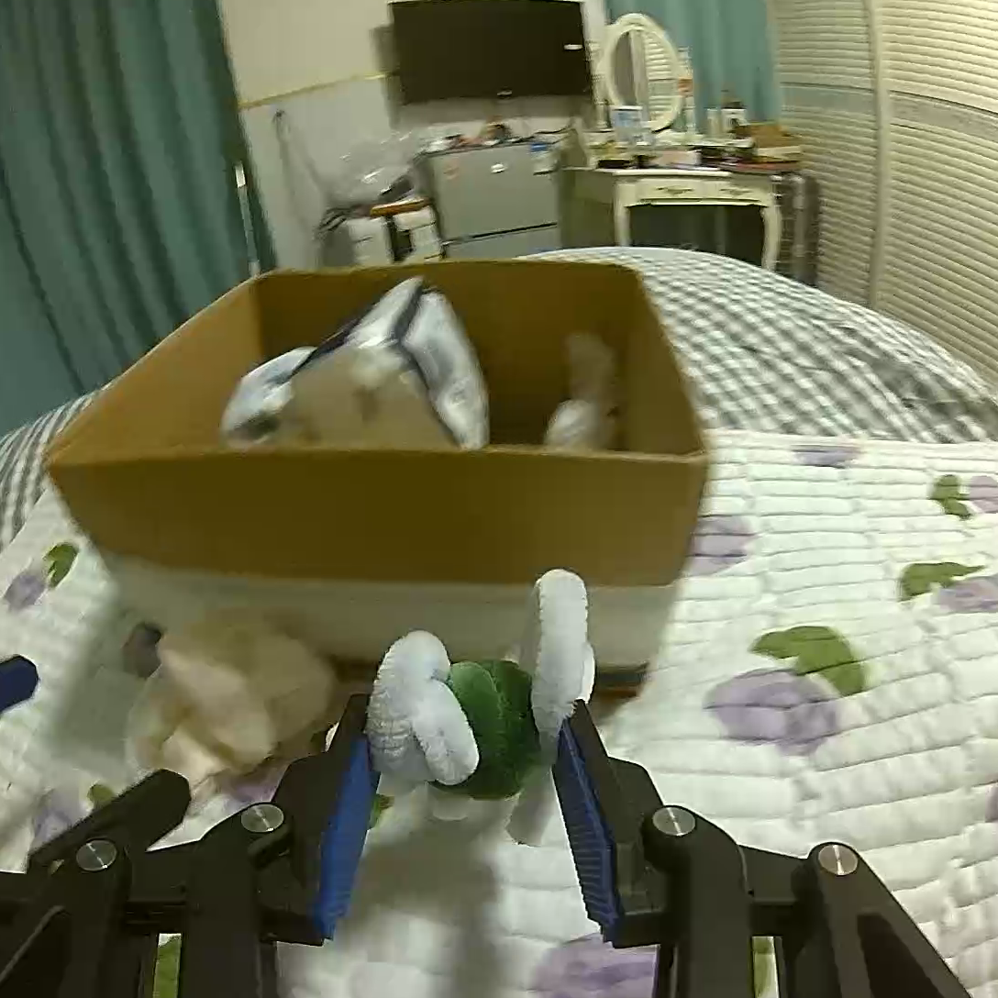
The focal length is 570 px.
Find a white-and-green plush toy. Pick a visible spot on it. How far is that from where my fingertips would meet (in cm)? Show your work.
Where the fingertips would meet: pixel (472, 721), depth: about 12.9 cm
White-and-green plush toy: pixel (505, 717), depth: about 11.3 cm
Forward = object depth - fingertip depth = 11.3 - 12.9 = -1.6 cm
Right of the fingertips: about 0.7 cm
Down from the fingertips: about -0.5 cm
Distance = sqrt(forward^2 + right^2 + down^2) = sqrt((-1.6)^2 + 0.7^2 + (-0.5)^2) = 1.8 cm
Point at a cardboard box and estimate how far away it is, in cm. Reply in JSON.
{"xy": [358, 548], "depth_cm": 15.6}
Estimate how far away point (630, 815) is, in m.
0.077
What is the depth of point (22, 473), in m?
0.367
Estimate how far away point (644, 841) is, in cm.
7.1
